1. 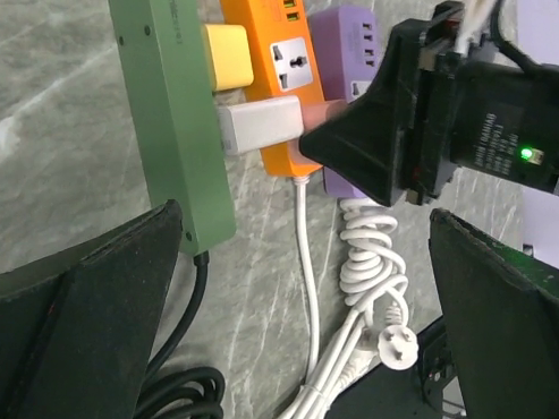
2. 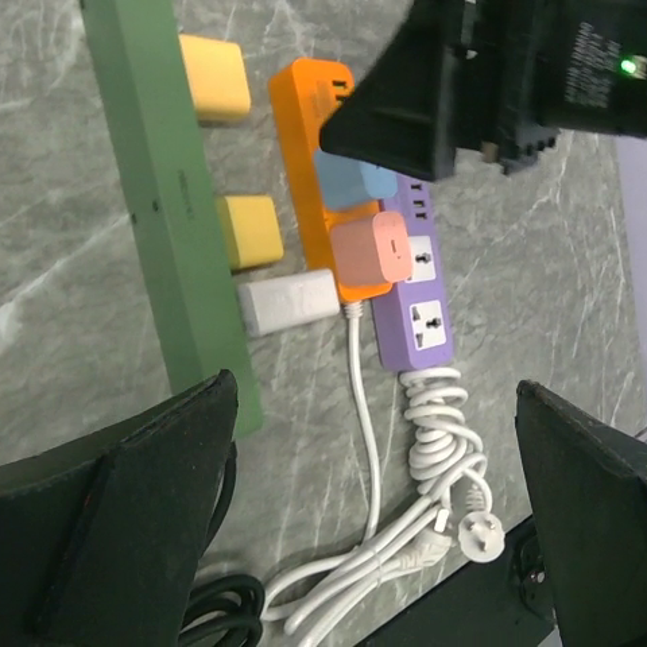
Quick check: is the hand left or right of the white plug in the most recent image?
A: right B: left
B
